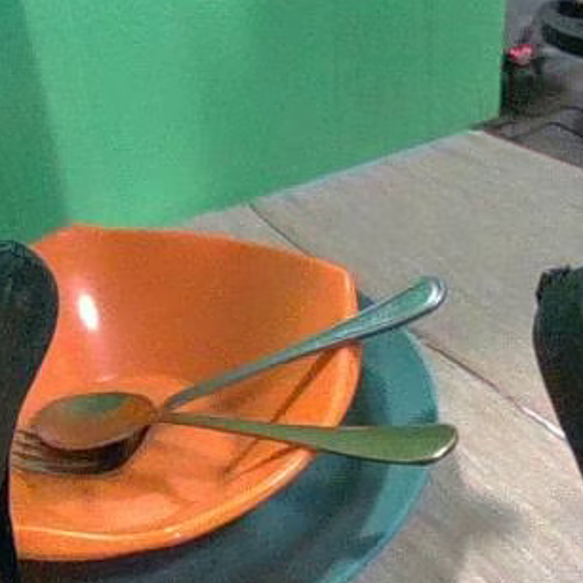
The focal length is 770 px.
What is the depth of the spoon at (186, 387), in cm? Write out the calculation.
Real size ≈ 16.3 cm
Edge pixels: (39, 436), (439, 304)
Size in pixels = √((439 − 39)² + (436 − 304)²) = 421 px
Depth = focal length × real size ÷ size in pixels = 770 × 16.3 ÷ 421 = 29.8 cm
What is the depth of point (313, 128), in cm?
53.8
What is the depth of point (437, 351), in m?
0.369
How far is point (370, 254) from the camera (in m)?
0.466
